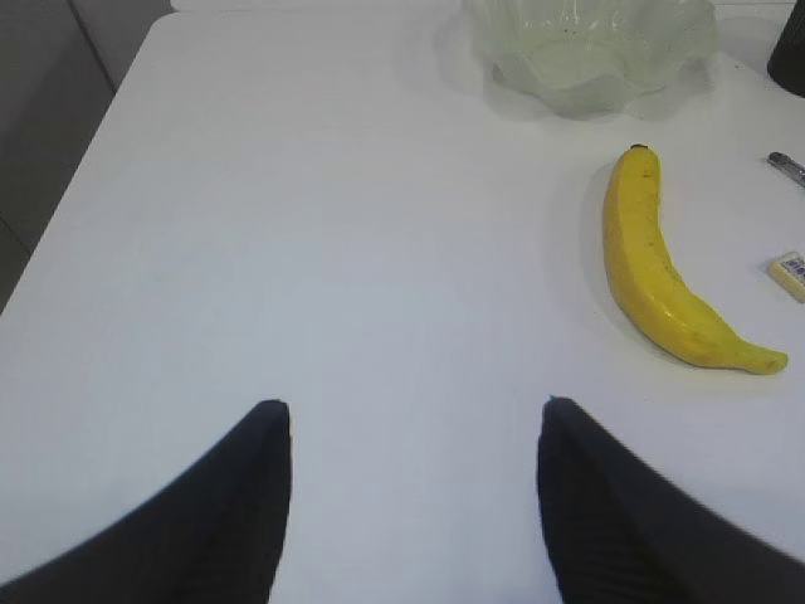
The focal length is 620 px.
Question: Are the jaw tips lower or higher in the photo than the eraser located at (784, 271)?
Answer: lower

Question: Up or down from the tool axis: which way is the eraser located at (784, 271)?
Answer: down

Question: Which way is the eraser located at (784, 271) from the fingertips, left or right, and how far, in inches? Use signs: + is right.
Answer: 9.8

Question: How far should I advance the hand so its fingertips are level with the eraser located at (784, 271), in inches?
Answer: 11.4

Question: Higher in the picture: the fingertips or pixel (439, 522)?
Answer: the fingertips

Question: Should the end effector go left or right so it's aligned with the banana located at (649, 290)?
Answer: right

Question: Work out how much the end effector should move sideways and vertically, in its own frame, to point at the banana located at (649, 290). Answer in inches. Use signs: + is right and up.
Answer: (5.7, -2.7)

